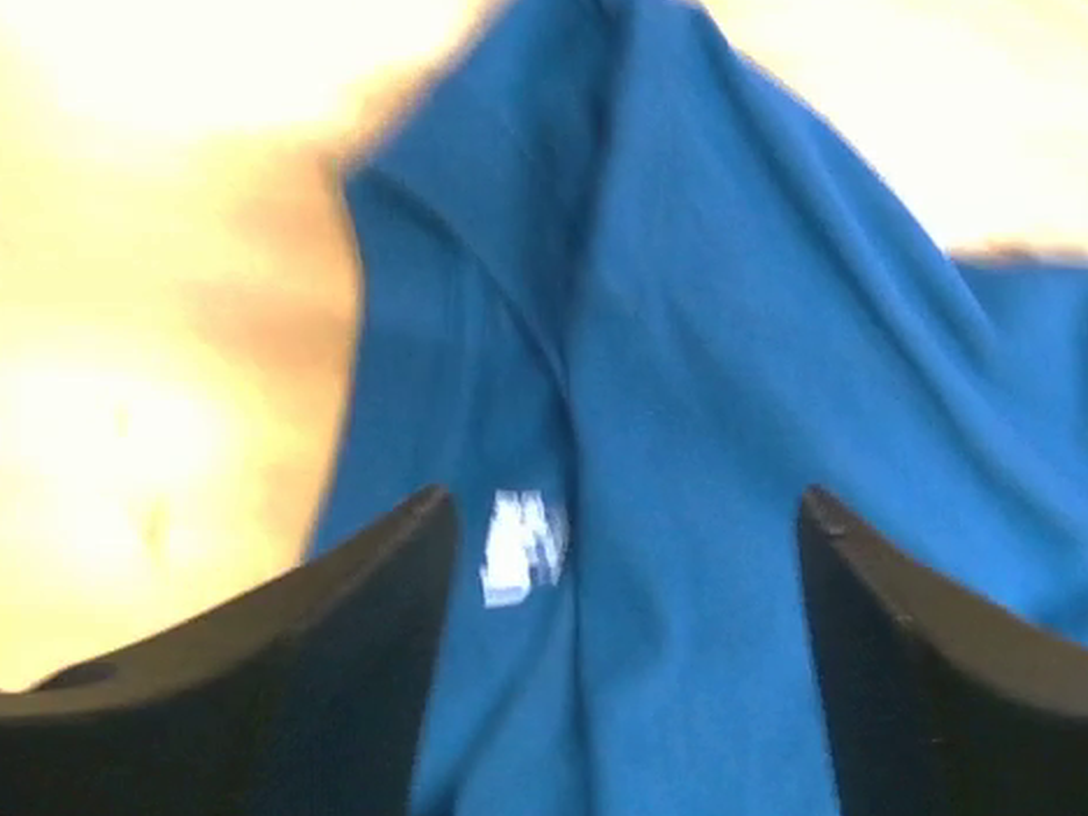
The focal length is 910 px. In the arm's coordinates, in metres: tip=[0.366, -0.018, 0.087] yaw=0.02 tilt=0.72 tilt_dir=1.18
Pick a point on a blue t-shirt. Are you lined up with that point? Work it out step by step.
Blue t-shirt: at (656, 312)
Going straight down, the gripper lands at: (537, 413)
Error right in the picture ≈ 0.028 m
Error up in the picture ≈ 0.021 m
Picture right, in the arm's axes = (cos(yaw), sin(yaw)) = (cos(0.02), sin(0.02)) = (1.000, 0.020)
Picture up, in the arm's axes = (-sin(yaw), cos(yaw)) = (-0.020, 1.000)
Move = error right × picture right + error up × picture up = 0.028 × (1.000, 0.020) + 0.021 × (-0.020, 1.000) = (0.028, 0.022) m
Target = tip + move = (0.366, -0.018) + (0.028, 0.022) = (0.394, 0.004) m
Distance to move = √(0.028² + 0.022²) = 0.036 m
Lined up (within 0.02 m)? 0.036 ≥ 0.02, so no
